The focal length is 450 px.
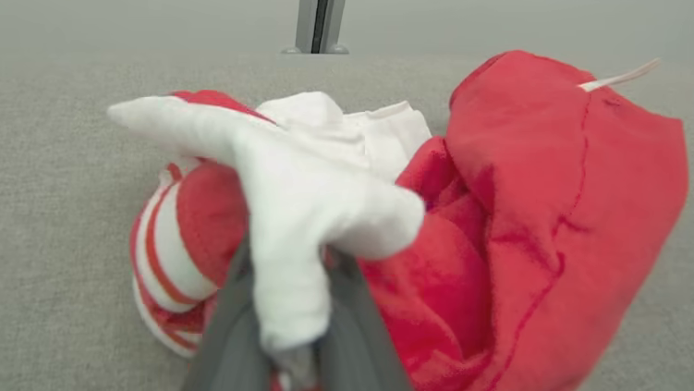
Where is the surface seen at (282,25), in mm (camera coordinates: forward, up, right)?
(693, 261, -99)

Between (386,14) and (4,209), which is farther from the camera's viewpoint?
(386,14)

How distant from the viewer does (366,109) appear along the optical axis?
0.316 meters

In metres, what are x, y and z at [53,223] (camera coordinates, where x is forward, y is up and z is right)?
(0.184, -0.012, -0.128)

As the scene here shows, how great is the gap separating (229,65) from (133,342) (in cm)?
25.1

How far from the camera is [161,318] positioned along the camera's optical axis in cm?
13.3

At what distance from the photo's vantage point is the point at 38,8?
1.845 ft

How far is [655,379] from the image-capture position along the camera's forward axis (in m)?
0.184

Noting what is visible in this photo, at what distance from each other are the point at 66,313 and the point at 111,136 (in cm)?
12.0

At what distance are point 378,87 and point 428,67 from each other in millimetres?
72

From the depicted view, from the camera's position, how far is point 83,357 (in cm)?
14.3

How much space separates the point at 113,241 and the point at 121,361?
0.058 metres

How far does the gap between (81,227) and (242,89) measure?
0.160 metres

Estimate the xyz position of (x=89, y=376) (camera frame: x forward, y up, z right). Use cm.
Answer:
(13.9, -6.0, -8.5)

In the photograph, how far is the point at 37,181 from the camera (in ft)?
0.664

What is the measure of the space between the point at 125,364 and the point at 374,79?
278 millimetres

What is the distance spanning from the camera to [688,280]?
0.757ft

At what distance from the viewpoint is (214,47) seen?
0.674m

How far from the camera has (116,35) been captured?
61.4 cm
